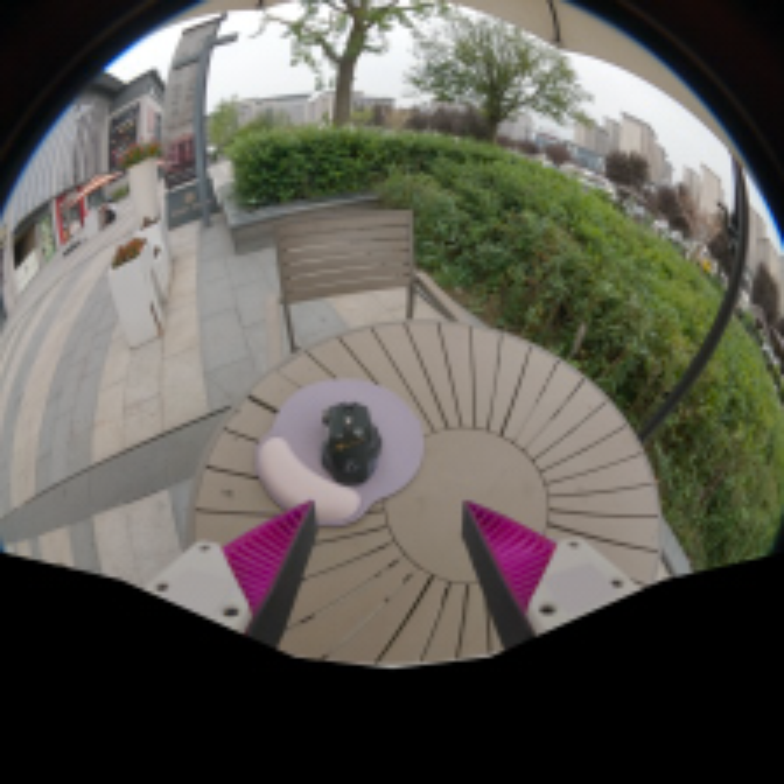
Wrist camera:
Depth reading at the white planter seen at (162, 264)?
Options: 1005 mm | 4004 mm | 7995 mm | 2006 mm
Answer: 2006 mm
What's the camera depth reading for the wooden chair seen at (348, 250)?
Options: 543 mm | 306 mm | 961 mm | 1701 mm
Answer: 961 mm
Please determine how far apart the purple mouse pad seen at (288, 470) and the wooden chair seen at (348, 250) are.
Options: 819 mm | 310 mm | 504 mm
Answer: 819 mm
